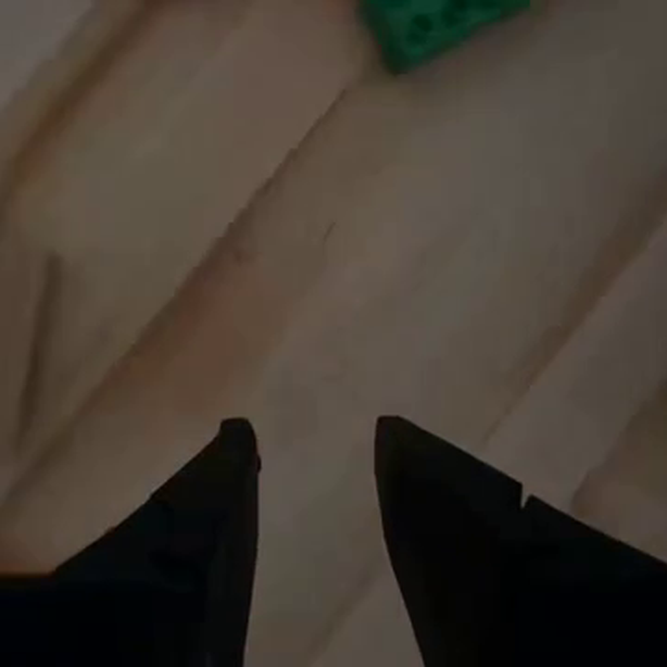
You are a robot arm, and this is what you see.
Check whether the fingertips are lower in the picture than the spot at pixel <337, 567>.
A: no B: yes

A

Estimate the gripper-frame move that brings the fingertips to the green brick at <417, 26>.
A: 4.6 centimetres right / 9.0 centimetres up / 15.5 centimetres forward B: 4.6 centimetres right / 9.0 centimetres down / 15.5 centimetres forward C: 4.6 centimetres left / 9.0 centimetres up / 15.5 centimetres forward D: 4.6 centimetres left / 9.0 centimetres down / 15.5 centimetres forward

A

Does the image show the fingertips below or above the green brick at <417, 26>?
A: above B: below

B

